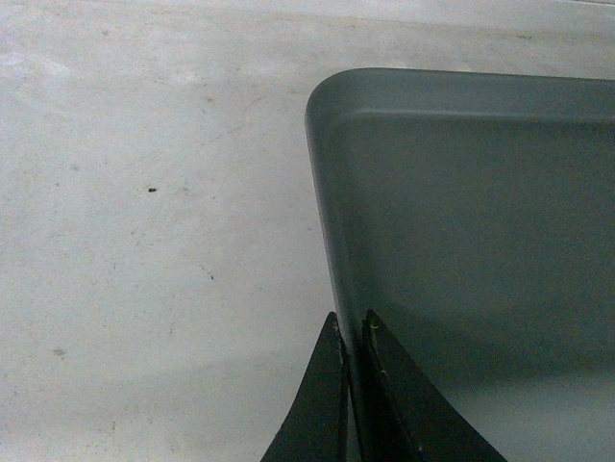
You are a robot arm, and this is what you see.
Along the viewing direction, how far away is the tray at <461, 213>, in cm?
roughly 13.4 cm
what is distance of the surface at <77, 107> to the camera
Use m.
roughly 0.160 m
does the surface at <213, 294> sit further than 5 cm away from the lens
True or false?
true
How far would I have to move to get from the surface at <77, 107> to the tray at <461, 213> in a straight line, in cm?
roughly 15.8 cm
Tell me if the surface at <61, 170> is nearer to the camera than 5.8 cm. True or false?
false
